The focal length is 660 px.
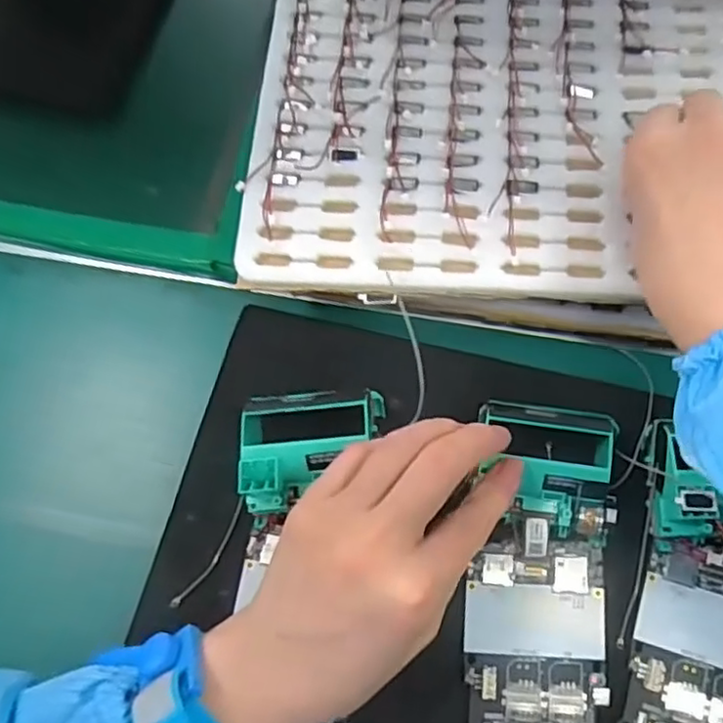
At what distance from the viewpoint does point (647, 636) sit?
0.990ft

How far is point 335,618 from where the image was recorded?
24.3 cm

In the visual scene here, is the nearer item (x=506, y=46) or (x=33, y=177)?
(x=506, y=46)

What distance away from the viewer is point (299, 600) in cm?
25.4

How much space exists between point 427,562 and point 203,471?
0.16m

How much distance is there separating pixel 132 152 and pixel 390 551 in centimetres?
32.2

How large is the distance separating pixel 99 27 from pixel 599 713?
18.30 inches

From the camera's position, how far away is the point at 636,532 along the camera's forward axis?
0.31 m

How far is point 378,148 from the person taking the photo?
13.57 inches

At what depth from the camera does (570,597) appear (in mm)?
311

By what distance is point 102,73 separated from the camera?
42.1 cm

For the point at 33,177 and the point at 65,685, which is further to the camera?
the point at 33,177

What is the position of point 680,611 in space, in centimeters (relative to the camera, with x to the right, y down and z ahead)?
(15.6, 12.2, 30.2)

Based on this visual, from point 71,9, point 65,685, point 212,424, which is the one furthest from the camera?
point 71,9

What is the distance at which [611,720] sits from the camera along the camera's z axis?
29.3 centimetres

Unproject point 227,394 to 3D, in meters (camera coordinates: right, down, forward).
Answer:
(-0.071, 0.018, 0.369)

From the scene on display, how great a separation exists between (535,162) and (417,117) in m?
0.07

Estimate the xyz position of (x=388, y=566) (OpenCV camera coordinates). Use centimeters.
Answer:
(1.1, 7.5, 24.1)

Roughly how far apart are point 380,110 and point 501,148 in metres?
0.07

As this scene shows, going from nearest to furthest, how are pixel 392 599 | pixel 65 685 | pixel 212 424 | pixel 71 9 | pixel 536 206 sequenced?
pixel 392 599
pixel 65 685
pixel 536 206
pixel 212 424
pixel 71 9

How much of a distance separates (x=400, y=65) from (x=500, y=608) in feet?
0.94

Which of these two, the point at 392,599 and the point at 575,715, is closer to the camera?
the point at 392,599

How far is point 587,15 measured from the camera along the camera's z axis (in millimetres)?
358
